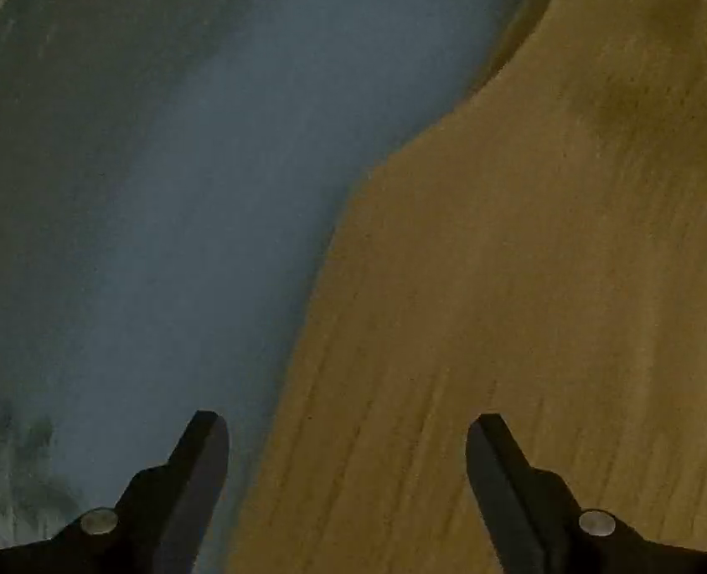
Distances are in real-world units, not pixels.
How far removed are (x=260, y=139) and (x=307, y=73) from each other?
0.040 metres

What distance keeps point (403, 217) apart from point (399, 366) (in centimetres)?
6.1

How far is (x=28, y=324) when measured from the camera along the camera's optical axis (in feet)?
0.563

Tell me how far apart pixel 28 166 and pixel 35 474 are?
124 millimetres

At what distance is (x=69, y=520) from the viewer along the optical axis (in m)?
0.167

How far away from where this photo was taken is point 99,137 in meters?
0.187

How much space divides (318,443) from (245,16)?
0.190 meters

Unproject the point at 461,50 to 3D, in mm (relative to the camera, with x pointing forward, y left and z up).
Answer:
(242, -56, 122)

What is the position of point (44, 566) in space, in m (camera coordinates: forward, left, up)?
(0.064, 0.050, -0.046)

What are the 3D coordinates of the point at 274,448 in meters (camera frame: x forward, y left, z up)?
(0.190, 0.030, -0.063)

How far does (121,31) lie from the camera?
19.3cm

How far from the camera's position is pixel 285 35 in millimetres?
215

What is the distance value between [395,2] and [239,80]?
0.094 meters

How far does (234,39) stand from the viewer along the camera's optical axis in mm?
208

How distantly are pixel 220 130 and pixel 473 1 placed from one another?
0.161 m

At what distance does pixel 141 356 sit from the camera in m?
0.184

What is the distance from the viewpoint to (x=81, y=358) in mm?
177

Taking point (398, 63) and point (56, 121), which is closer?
point (56, 121)

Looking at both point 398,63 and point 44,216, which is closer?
point 44,216

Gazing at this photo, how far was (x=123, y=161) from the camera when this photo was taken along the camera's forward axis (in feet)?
0.622

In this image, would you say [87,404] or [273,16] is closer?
[87,404]
